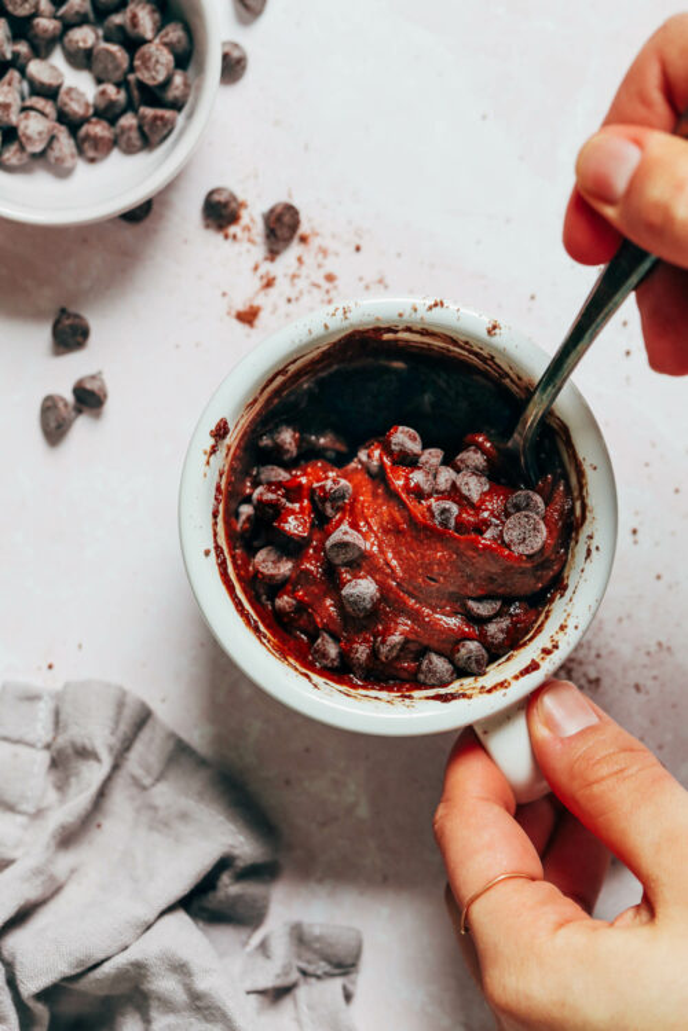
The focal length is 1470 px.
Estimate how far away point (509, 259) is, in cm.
33.7
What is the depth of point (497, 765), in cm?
29.2
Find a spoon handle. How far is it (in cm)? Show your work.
Pixel: (579, 341)
Edges: (516, 448), (637, 248)
Span in the image = sqrt((637 - 516)**2 + (448 - 248)**2) = 234 px
Real span ~ 4.2 cm
Distance = focal length * real span / span in the image = 1470 * 4.2 / 234 = 26.4 cm
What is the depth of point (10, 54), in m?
0.334
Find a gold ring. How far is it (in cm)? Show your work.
Pixel: (483, 891)
Edges: (458, 925), (530, 873)
Span in the image = sqrt((530 - 458)**2 + (925 - 873)**2) = 89 px
Real span ~ 1.8 cm
Distance = focal length * real span / span in the image = 1470 * 1.8 / 89 = 29.7 cm
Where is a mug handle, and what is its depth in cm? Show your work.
Pixel: (513, 751)
Edges: (497, 712), (534, 800)
Span in the image = sqrt((534 - 497)**2 + (800 - 712)**2) = 95 px
Real span ~ 1.9 cm
Distance = focal length * real span / span in the image = 1470 * 1.9 / 95 = 29.4 cm
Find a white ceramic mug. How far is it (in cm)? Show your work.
Pixel: (501, 674)
Edges: (303, 319), (534, 797)
Span in the image = sqrt((534 - 303)**2 + (797 - 319)**2) = 531 px
Real span ~ 10.4 cm
Distance = focal length * real span / span in the image = 1470 * 10.4 / 531 = 28.8 cm
